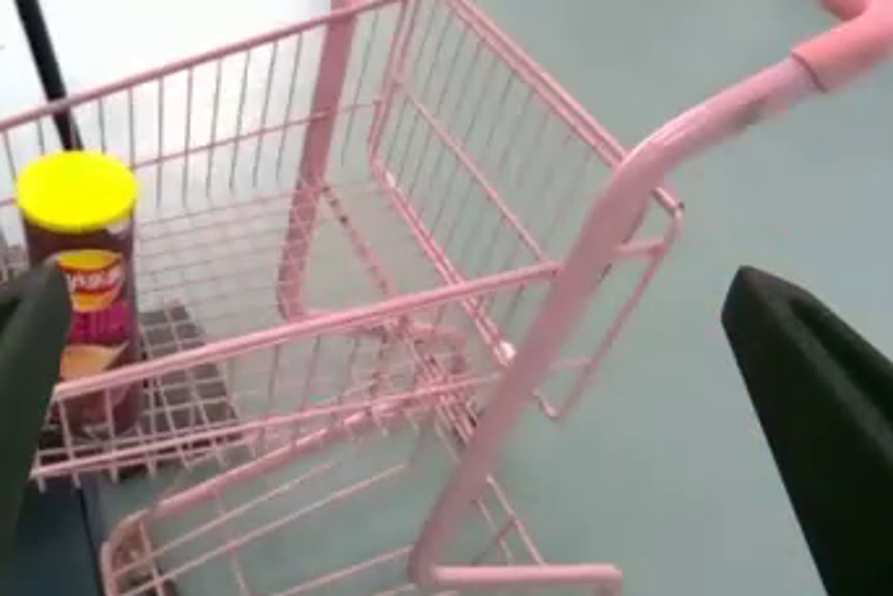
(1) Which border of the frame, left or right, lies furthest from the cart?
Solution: Right.
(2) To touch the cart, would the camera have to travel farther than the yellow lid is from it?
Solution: Yes.
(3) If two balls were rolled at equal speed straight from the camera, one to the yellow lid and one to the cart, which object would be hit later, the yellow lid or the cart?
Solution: The cart.
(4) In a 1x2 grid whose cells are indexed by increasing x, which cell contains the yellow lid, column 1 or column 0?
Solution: Column 0.
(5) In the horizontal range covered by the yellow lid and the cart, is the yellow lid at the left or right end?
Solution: Left.
